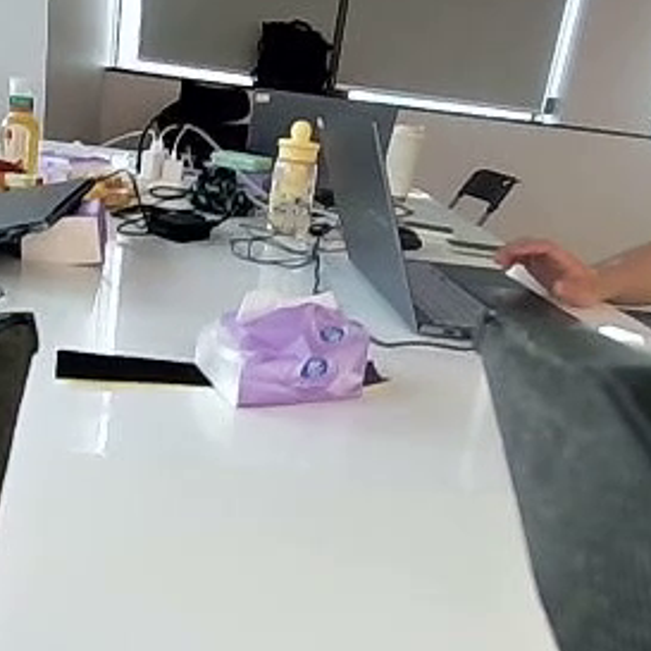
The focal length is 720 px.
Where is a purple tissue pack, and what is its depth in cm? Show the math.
Position in the image: (292, 354)
Edge pixels: (196, 349), (368, 349)
Size in pixels = 368 - 196 = 172 px
True size ~ 14.7 cm
Distance from the camera = focal length * true size / size in pixels = 720 * 14.7 / 172 = 61.5 cm
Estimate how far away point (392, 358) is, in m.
0.72
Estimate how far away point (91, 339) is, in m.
0.66
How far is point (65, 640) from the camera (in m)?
0.32
